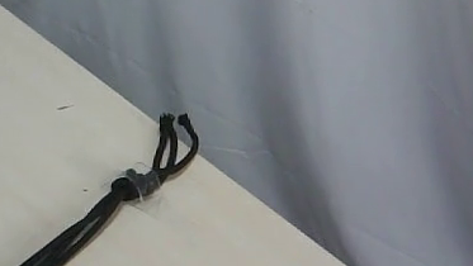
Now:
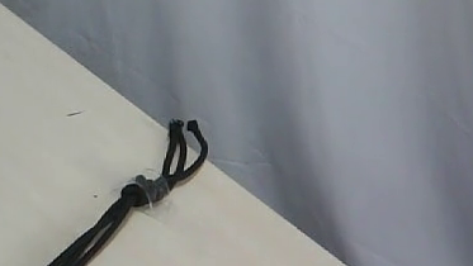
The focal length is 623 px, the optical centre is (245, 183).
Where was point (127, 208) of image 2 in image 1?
[117, 202]
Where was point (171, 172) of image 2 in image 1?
[162, 166]
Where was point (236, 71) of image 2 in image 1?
[229, 63]
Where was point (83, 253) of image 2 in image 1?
[69, 246]
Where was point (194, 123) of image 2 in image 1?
[185, 117]
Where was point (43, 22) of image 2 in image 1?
[35, 15]
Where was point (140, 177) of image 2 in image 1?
[130, 171]
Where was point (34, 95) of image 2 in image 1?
[22, 89]
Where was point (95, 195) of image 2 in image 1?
[85, 189]
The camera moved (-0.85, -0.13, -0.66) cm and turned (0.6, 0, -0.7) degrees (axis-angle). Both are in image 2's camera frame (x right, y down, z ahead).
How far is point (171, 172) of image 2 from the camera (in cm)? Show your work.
Match in image 1: (162, 166)
Lens distortion: small
Without the rotation = (162, 166) rotated by (-0.6, 0, 0.7) degrees = (162, 172)
Parallax in x = 162 - 171 = -9 px, too small to triangulate
Depth by eye ~ 64.4 cm
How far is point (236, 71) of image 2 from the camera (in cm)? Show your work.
Match in image 1: (229, 63)
Lens distortion: small
Without the rotation = (229, 63) rotated by (-0.6, 0, 0.7) degrees = (230, 70)
Parallax in x = 230 - 236 = -6 px, too small to triangulate
Depth by eye ~ 95.5 cm
